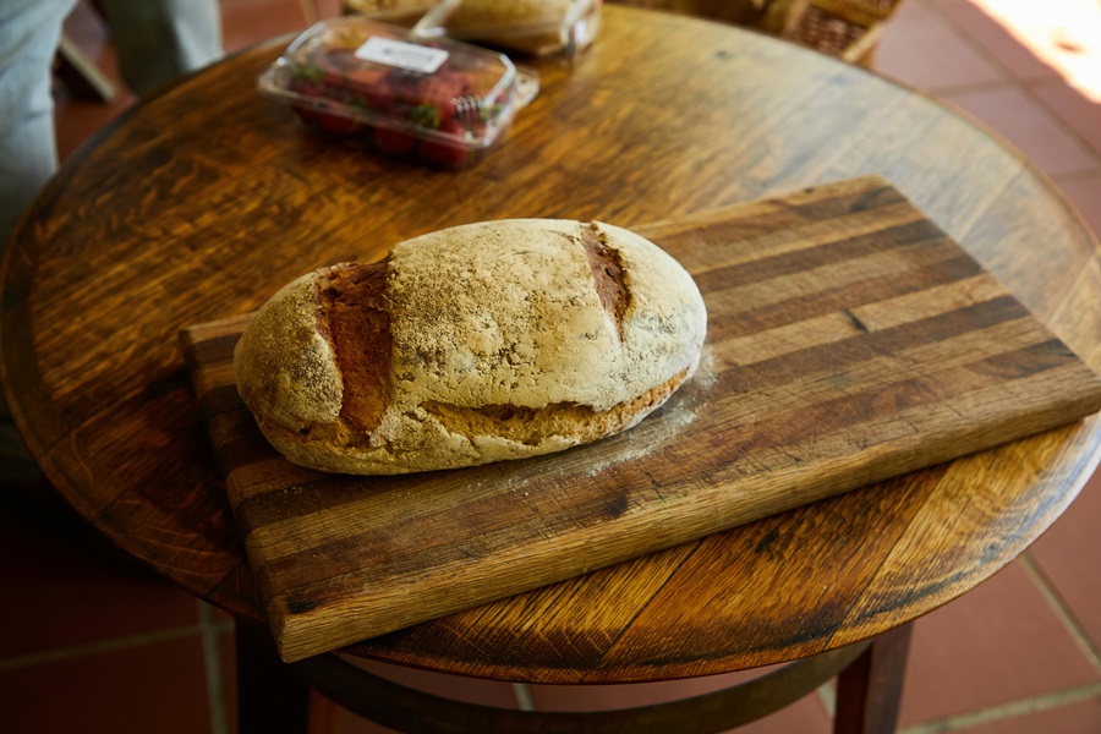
closer one? the loaf of bread seen at 472,348 / the white label on container seen at 401,54 Answer: the loaf of bread
Estimate the camera's range to the plastic berry container seen at 399,89. Roughly is fine. Answer: around 1.04 meters
Camera-to-pixel 607,593 range? Roughly is fine. Answer: around 0.80 meters
What depth would a depth sensor at the camera report for pixel 672,598? Roughly is fine. Answer: around 0.80 meters
Give me the depth of pixel 218,305. Roughly is fine. Answer: around 0.95 meters
